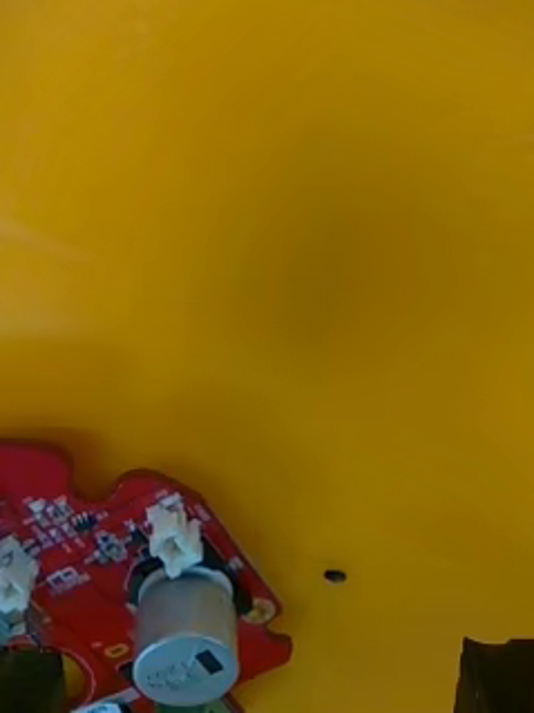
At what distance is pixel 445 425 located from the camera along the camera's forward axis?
15.1 cm

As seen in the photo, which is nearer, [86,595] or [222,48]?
[222,48]

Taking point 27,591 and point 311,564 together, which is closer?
point 27,591

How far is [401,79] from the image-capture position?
0.413 feet

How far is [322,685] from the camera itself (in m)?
0.174

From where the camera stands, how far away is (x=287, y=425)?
0.491ft

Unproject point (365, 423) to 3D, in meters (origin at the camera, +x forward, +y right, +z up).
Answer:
(0.150, 0.017, -0.011)

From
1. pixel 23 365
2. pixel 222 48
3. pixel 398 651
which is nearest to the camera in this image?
pixel 222 48

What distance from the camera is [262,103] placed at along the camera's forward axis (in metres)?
0.127

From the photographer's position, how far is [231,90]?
126 mm

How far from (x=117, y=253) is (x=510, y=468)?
0.077m

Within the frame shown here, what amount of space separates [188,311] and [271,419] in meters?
0.024

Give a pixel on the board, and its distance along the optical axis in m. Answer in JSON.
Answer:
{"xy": [3, 602], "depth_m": 0.138}

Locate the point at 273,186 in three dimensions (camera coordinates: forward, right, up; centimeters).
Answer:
(13.2, 0.1, 2.6)

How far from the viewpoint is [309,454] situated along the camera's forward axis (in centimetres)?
15.2

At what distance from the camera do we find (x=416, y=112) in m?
0.128

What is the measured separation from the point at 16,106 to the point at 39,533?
6.6cm

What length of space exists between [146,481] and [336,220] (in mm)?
50
